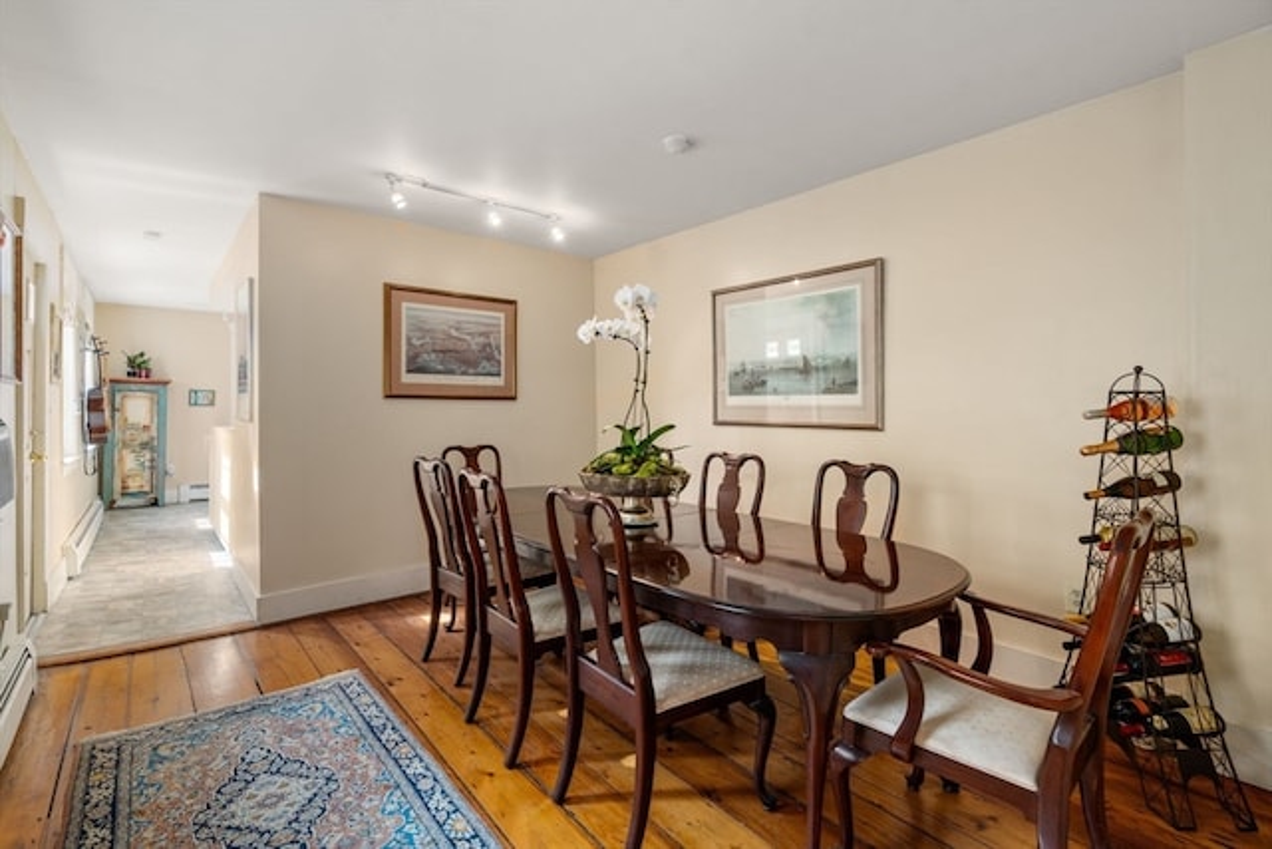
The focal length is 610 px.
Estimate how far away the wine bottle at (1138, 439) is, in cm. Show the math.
Endpoints: (1079, 452), (1183, 435)
Real size ≈ 36.0 cm
Size in pixels = √((1183 − 1079)² + (452 − 435)²) = 105 px
Depth = focal length × real size / size in pixels = 610 × 36.0 / 105 = 209.1 cm
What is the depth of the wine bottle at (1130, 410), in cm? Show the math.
Endpoints: (1084, 412), (1176, 411)
Real size ≈ 31.7 cm
Size in pixels = √((1176 − 1084)² + (412 − 411)²) = 92 px
Depth = focal length × real size / size in pixels = 610 × 31.7 / 92 = 210.2 cm
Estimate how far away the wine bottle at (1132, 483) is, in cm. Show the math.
Endpoints: (1084, 496), (1181, 479)
Real size ≈ 33.3 cm
Size in pixels = √((1181 − 1084)² + (496 − 479)²) = 98 px
Depth = focal length × real size / size in pixels = 610 × 33.3 / 98 = 207.3 cm
